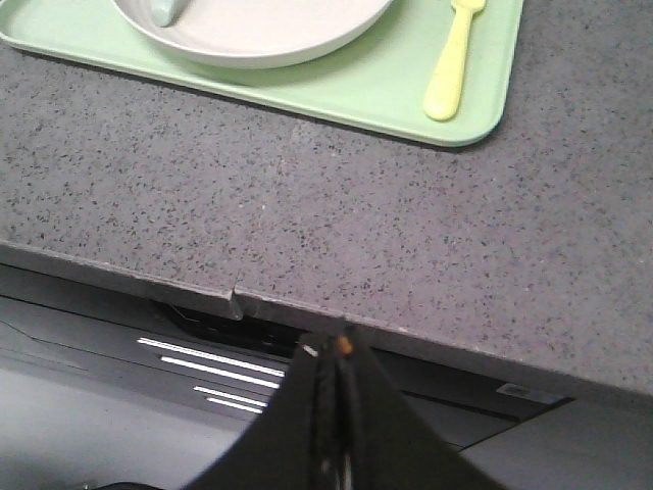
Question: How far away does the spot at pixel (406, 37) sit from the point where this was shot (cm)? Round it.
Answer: approximately 37cm

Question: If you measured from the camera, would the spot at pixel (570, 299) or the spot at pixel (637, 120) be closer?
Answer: the spot at pixel (570, 299)

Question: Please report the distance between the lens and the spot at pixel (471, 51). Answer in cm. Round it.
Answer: approximately 36cm

